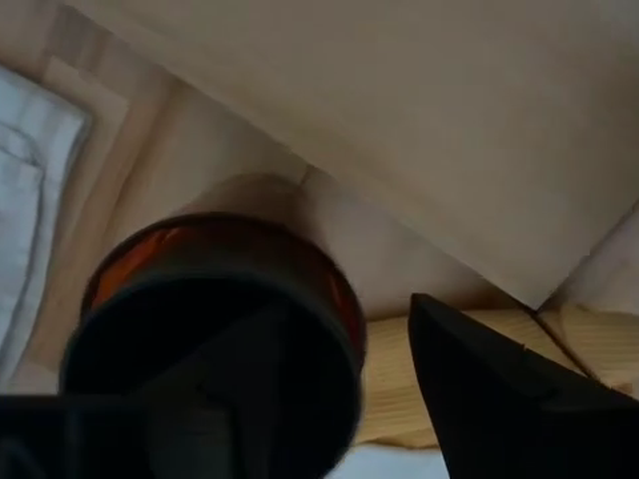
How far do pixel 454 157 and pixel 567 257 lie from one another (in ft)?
0.259

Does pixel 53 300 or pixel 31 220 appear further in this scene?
pixel 53 300

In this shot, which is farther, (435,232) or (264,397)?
(435,232)

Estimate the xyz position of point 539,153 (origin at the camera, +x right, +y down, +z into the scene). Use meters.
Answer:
(0.099, -0.039, 0.194)

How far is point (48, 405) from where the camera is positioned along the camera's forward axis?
0.114ft

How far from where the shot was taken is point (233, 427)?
0.197 ft

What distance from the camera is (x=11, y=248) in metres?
0.222

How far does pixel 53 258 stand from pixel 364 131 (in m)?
0.185

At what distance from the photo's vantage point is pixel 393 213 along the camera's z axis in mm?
199

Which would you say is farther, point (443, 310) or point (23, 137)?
point (23, 137)

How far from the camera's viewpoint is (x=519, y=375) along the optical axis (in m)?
0.065

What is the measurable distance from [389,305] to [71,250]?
0.185 meters

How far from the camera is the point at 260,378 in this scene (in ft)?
0.250

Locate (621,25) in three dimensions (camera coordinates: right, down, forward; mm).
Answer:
(125, -89, 179)

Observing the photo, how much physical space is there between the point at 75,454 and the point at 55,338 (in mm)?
267

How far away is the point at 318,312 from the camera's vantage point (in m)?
0.106

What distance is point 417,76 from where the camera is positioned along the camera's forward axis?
0.592ft

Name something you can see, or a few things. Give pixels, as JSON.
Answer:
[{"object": "black cup", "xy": [173, 304]}]
